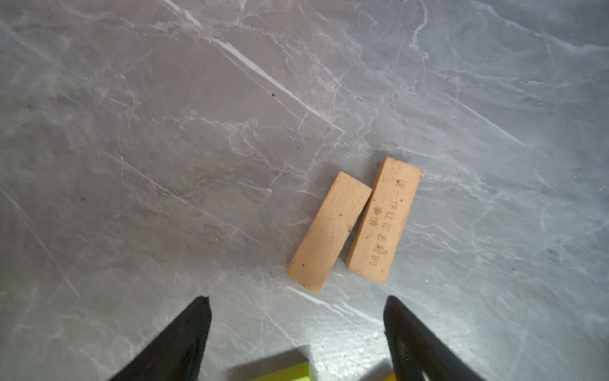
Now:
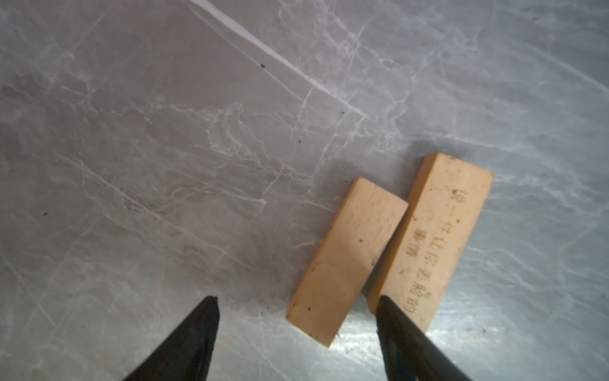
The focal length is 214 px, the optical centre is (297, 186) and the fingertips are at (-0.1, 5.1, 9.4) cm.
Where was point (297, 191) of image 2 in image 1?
[295, 183]
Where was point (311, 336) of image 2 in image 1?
[304, 286]
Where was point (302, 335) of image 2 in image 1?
[296, 293]
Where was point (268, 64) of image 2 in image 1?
[277, 94]
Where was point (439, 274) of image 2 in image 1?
[392, 237]
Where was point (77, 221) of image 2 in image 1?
[112, 205]
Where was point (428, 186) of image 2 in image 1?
[381, 178]
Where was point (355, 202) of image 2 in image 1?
[336, 188]
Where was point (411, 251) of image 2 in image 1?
[373, 222]
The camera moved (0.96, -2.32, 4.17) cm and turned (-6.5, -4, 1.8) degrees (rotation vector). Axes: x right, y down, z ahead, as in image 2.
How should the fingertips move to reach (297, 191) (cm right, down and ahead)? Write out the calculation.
In image 1: (295, 183)
Lens distortion: small
Without the rotation = (295, 183) rotated by (6.5, 4, -1.8) degrees = (310, 158)
Parallax in y = 158 - 191 = -33 px
Pixels from centre = 158 - 186 = -28 px
Depth = (focal length × move down - pixels from centre × move ahead) / parallax = (214 × (-2.32) - (-28) × 4.17) / (-33) = (-496.48 - (-116.76)) / (-33) = -379.72 / (-33) = 11.5 cm
Right of the camera = (x - centre x) × depth / focal length = (297 - 297) × 11.5 / 214 = 0.0 cm
Down from the camera = (y - centre y) × depth / focal length = (191 - 186) × 11.5 / 214 = 0.3 cm
Offset = (right, down, depth) - fingertips = (0.0, 0.3, 11.5) - (-0.1, 5.1, 9.4) = (0.1, -4.8, 2.1) cm
Between the fingers? no
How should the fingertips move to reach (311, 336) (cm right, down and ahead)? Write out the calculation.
In image 1: (304, 286)
Lens distortion: small
Without the rotation = (304, 286) rotated by (6.5, 4, -1.8) degrees = (321, 258)
Parallax in y = 258 - 336 = -78 px
Pixels from centre = 258 - 186 = 72 px
Depth = (focal length × move down - pixels from centre × move ahead) / parallax = (214 × (-2.32) - 72 × 4.17) / (-78) = (-496.48 - 300.24) / (-78) = -796.72 / (-78) = 10.2 cm
Right of the camera ≈ 0.7 cm
Down from the camera ≈ 6.7 cm
Offset = (right, down, depth) - fingertips = (0.7, 6.7, 10.2) - (-0.1, 5.1, 9.4) = (0.8, 1.6, 0.8) cm
Between the fingers? maybe
